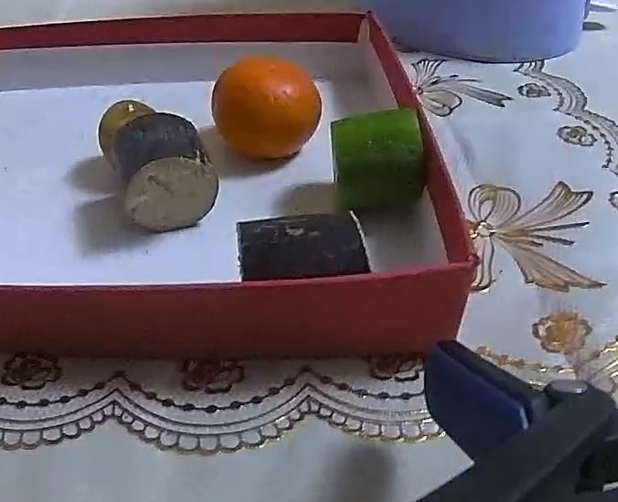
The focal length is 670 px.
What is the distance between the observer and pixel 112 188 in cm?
25.6

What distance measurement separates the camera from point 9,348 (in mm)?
184

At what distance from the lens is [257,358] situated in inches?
7.58

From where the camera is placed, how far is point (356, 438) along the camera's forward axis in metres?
0.17

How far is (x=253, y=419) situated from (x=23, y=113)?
209mm

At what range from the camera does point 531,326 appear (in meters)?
0.20

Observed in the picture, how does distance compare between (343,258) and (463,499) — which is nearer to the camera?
(463,499)

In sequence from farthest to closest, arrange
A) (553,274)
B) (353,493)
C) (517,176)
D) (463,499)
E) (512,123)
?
(512,123)
(517,176)
(553,274)
(353,493)
(463,499)

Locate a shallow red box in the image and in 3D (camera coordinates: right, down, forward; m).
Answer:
(73, 308), at (-0.061, 0.016, 0.170)

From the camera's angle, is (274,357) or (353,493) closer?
(353,493)

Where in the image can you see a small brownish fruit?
[122,121]

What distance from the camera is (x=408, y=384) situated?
0.19 metres

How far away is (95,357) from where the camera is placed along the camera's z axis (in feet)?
0.62

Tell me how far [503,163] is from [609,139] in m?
0.06

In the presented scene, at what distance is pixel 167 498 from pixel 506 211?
16.1cm

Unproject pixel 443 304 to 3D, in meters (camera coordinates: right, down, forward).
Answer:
(0.036, 0.015, 0.181)

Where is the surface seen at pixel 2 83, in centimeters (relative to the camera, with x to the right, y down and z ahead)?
(-15.9, -8.6, 32.1)

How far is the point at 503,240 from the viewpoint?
0.775 ft

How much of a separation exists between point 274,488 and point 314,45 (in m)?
0.23
